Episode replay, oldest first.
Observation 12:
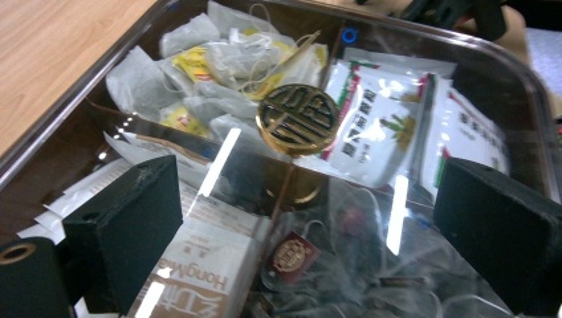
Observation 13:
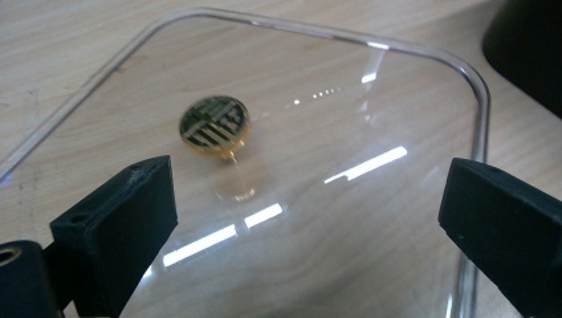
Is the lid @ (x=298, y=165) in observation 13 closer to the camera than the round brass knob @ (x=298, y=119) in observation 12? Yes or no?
No.

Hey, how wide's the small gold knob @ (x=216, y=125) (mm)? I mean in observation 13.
32

